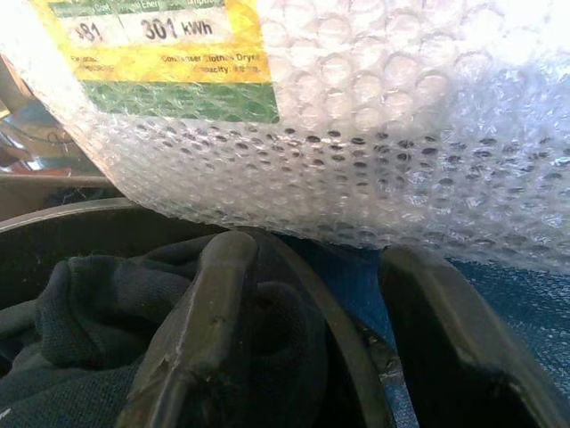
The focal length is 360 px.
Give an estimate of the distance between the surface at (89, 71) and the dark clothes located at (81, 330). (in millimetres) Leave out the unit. 95
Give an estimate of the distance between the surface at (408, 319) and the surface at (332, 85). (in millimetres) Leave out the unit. 69
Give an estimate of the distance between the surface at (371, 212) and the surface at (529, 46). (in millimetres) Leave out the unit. 76
